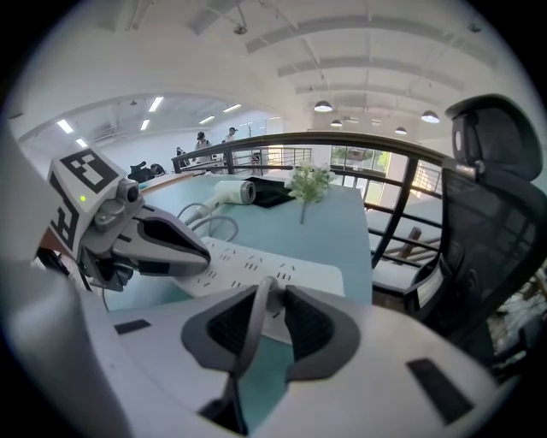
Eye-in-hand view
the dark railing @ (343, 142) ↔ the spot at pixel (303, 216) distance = 615 mm.
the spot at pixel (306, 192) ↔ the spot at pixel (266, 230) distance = 198 mm.
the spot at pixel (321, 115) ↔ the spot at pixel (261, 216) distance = 6599 mm.
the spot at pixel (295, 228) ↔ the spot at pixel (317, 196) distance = 190 mm.
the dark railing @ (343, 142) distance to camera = 624 mm.
